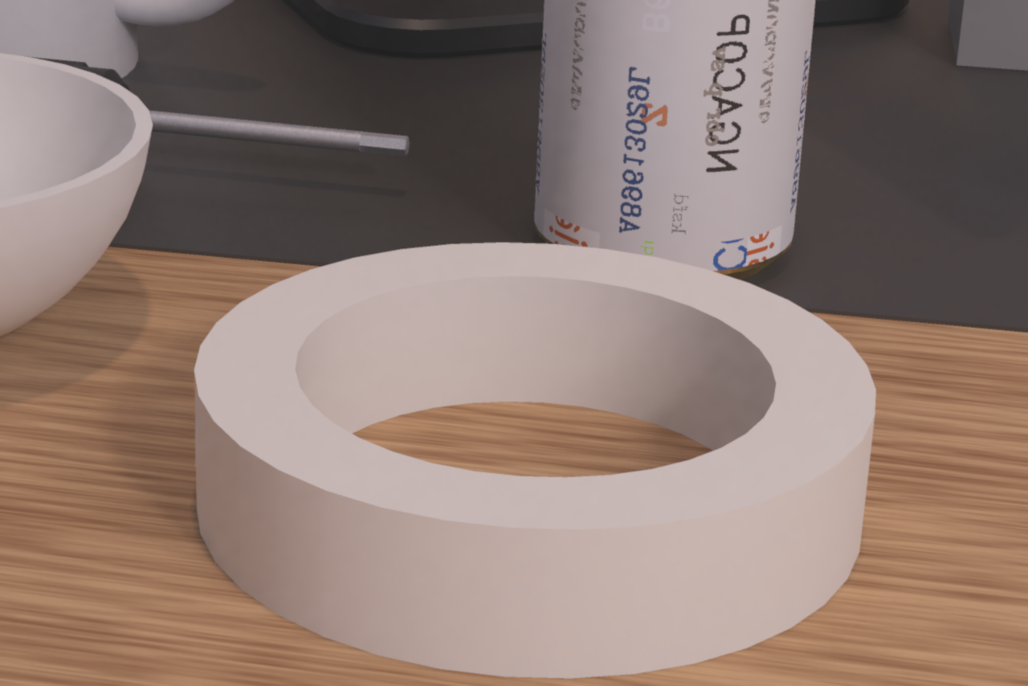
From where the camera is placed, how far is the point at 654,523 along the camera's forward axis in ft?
1.092

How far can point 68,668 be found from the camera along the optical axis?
337 millimetres

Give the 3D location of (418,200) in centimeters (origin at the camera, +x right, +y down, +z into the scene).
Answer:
(-2.1, -3.0, 51.2)

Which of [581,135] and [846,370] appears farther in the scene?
[581,135]

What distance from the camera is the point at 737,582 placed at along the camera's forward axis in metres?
0.344

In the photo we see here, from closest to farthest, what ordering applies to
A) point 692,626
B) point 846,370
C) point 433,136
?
point 692,626 < point 846,370 < point 433,136

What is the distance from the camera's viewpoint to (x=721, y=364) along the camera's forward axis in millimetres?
402

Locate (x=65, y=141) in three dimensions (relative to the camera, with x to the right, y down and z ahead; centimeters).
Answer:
(-8.7, -3.9, 46.6)

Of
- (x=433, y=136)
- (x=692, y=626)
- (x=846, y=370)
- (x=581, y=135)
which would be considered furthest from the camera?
(x=433, y=136)

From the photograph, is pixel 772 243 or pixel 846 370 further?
pixel 772 243

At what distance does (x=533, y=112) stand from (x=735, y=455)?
22.9cm

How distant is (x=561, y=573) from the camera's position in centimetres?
33.3

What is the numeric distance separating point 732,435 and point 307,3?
262 millimetres

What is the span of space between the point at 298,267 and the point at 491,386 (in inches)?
2.81

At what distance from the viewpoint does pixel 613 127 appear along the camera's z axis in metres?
0.458

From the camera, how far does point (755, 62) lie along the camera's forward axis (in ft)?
1.487

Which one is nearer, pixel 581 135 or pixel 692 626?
pixel 692 626

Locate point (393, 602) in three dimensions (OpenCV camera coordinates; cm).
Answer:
(-1.7, 3.7, 33.9)

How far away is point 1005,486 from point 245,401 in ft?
0.425

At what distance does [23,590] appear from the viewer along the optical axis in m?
0.357

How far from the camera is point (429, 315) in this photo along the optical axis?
412mm

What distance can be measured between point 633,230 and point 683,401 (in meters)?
0.062

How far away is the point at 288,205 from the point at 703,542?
0.193 m
